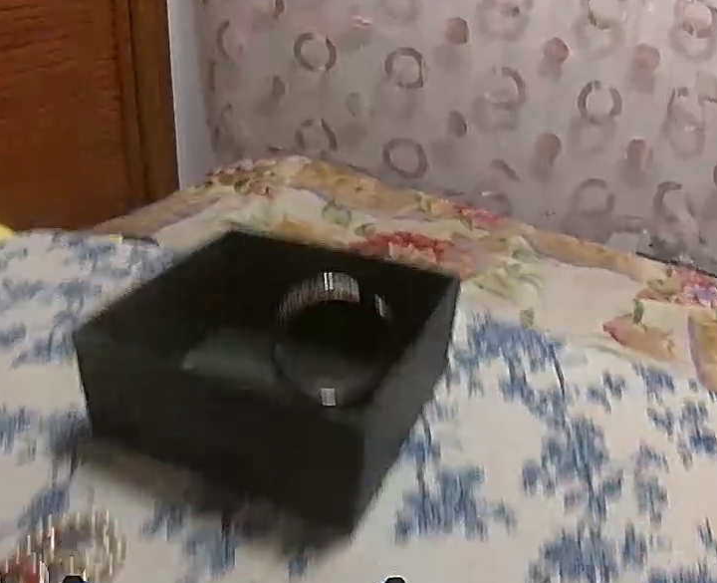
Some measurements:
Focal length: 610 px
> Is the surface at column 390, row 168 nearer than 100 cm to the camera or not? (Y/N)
N
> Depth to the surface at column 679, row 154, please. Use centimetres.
Looks like 181.7 cm.
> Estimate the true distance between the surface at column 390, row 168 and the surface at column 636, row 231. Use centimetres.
Approximately 88.7 cm.
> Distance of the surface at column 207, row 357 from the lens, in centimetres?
Maybe 31.4 cm.
